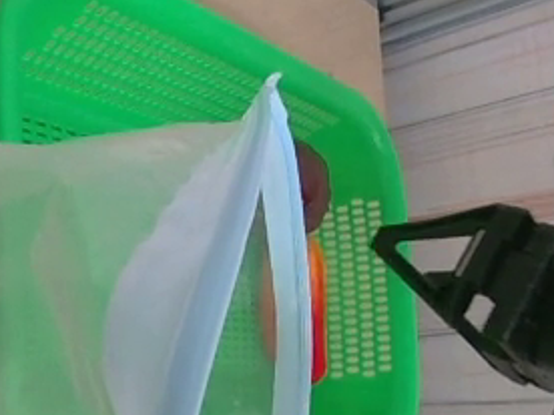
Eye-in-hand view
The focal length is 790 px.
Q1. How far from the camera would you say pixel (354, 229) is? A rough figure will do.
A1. 62cm

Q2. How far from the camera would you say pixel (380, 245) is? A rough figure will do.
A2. 47cm

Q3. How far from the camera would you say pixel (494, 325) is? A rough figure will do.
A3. 40cm

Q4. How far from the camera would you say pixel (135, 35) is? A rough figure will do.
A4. 42cm

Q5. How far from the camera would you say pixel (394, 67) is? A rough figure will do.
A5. 95cm

